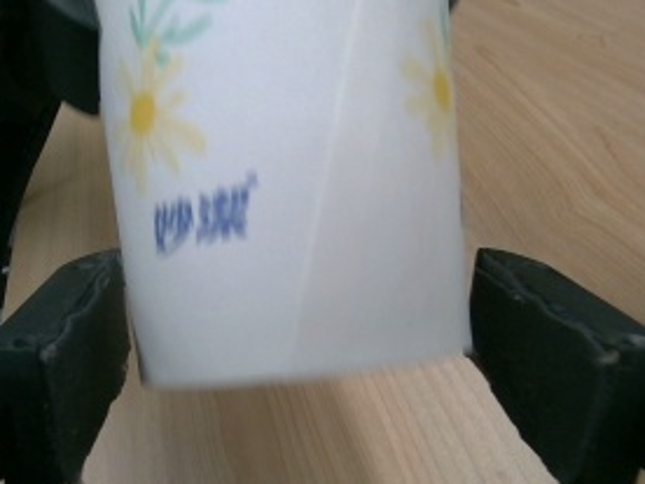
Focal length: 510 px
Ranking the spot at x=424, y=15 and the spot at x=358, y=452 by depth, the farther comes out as the spot at x=358, y=452.
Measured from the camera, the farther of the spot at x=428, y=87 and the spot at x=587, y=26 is the spot at x=587, y=26.
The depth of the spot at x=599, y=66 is 33.8 centimeters.
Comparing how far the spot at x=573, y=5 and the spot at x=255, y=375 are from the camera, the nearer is the spot at x=255, y=375.
